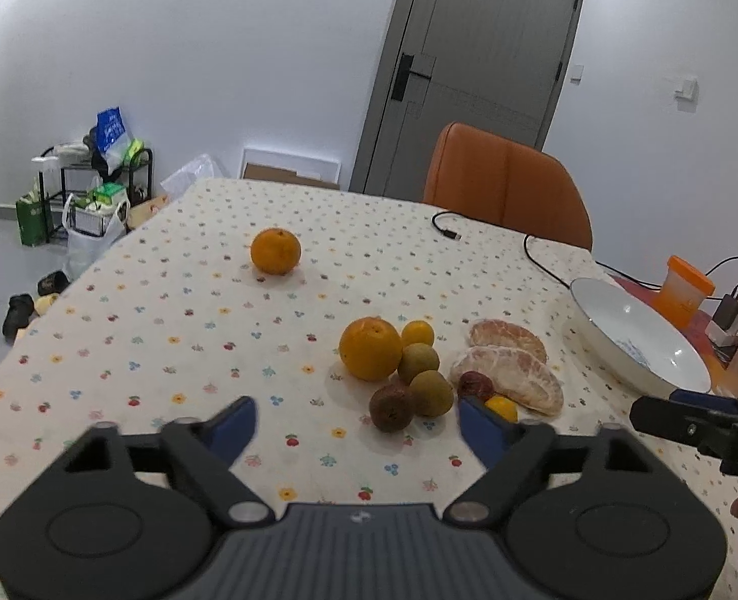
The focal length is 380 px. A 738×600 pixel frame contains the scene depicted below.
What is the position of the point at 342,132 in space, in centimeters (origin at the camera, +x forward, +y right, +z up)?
(159.7, -11.7, 76.6)

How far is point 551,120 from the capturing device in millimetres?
1582

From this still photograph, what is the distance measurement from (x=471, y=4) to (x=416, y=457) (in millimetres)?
1869

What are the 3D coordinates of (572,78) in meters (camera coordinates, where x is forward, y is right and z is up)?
(1.396, 0.988, 1.080)

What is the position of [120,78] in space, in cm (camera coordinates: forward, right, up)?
(129.2, -118.8, 108.7)

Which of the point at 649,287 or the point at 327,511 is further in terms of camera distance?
the point at 649,287

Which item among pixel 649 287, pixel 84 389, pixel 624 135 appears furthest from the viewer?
pixel 624 135

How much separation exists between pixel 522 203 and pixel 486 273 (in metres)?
0.447

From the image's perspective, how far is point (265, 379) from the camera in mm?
210

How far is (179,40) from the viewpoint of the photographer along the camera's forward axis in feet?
4.130

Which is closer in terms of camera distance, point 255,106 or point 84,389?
point 84,389

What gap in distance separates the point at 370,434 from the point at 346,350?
5.2cm

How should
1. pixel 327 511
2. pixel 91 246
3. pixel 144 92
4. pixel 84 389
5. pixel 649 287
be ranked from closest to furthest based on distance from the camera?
pixel 327 511, pixel 84 389, pixel 649 287, pixel 91 246, pixel 144 92

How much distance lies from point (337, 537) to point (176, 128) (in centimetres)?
189.5

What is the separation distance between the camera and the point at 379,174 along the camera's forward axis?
1.705 meters

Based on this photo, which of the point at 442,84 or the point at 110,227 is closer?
the point at 110,227

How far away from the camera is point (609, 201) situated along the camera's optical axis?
1.201m

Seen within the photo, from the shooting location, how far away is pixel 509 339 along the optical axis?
0.939ft

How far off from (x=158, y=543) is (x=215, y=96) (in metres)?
1.820

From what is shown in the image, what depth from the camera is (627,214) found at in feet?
3.609

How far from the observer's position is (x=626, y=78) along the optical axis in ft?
3.391

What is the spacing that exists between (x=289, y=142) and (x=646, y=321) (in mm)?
1593

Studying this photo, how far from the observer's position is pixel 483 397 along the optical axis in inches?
8.60
